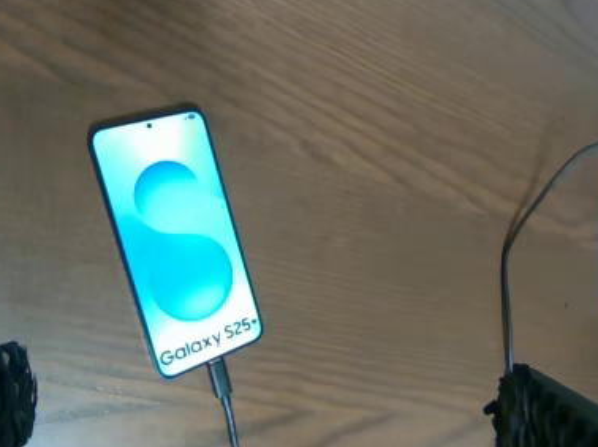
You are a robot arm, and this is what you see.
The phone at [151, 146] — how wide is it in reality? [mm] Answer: 72 mm
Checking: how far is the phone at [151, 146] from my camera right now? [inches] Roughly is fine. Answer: 12 in
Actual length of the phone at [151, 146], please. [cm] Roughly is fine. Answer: 16 cm
